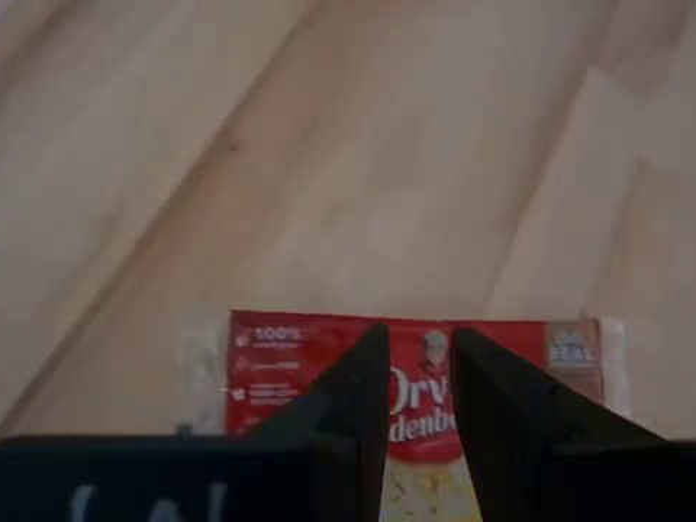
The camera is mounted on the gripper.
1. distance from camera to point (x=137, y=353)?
17.5 cm
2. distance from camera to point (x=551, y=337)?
20.1 cm
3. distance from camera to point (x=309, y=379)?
17.5 cm
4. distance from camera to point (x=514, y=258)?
21.5 cm
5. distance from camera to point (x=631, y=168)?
24.2 cm
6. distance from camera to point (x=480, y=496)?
8.2 cm
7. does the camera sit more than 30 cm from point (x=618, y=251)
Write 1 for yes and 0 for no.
0
